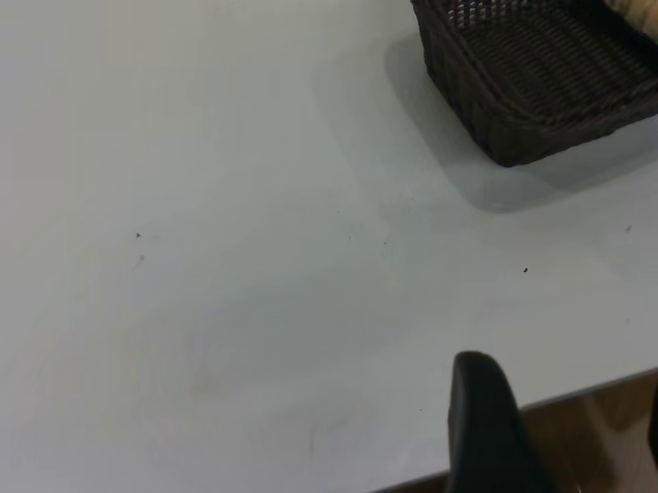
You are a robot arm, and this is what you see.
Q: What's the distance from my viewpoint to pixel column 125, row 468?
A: About 41.3 cm from the camera.
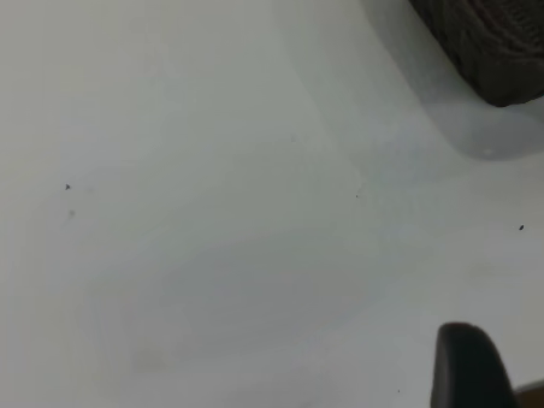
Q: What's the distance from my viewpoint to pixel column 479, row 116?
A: About 49.7 cm from the camera.
